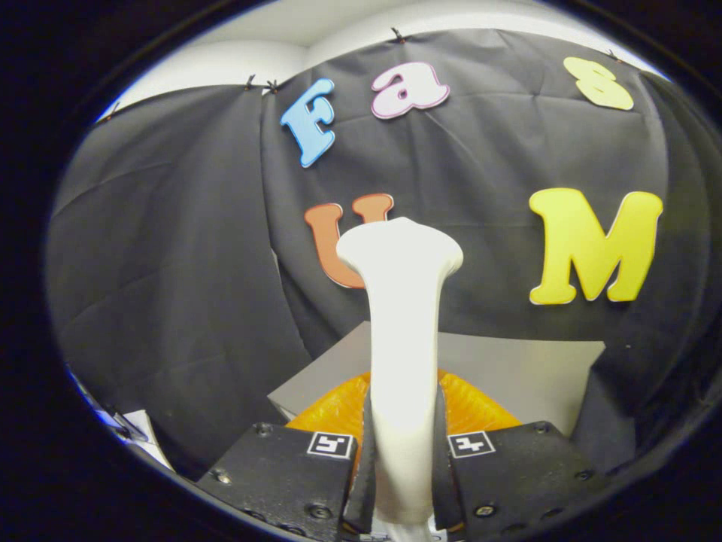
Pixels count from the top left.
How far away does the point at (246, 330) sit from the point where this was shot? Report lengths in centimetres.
73.9 centimetres
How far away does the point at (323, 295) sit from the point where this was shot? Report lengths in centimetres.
78.1 centimetres
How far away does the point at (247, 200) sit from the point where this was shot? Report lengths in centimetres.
71.7 centimetres
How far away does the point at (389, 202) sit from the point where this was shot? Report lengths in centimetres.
58.3 centimetres
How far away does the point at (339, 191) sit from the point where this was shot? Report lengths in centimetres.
65.5 centimetres
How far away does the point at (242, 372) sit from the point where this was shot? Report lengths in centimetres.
71.6 centimetres
